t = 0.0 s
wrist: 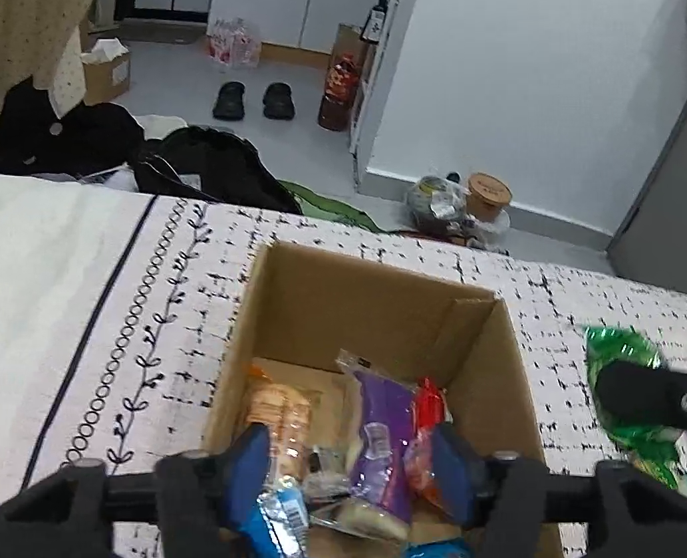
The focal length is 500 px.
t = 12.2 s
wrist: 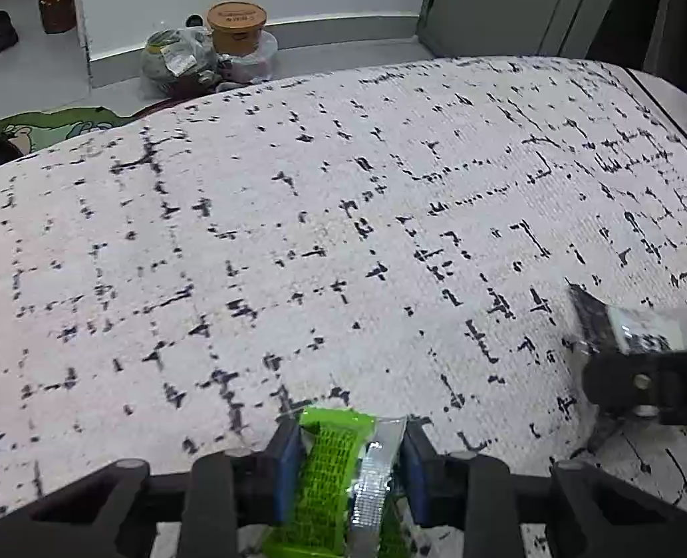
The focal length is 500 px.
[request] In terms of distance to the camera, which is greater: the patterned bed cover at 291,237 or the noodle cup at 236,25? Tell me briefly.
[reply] The noodle cup, by depth.
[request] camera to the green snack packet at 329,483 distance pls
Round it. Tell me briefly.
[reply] 0.12 m from the camera.
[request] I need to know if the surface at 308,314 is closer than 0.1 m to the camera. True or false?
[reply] False.
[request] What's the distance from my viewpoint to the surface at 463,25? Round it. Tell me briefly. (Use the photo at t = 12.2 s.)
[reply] 1.18 m, roughly.
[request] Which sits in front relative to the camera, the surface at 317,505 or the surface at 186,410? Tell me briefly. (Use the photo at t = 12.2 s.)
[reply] The surface at 317,505 is closest.
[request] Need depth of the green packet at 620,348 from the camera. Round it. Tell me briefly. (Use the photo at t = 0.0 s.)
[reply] I'd say 0.15 m.
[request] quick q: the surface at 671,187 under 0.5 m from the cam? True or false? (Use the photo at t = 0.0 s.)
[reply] False.
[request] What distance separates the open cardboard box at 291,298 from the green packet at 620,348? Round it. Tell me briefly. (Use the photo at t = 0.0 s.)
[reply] That's roughly 0.21 m.
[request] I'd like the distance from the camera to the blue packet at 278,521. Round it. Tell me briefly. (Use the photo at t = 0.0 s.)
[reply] Roughly 0.21 m.
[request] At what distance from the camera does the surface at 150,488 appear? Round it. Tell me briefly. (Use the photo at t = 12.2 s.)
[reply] Approximately 0.09 m.
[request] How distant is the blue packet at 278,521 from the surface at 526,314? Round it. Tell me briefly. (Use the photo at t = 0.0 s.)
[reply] Somewhere around 0.33 m.
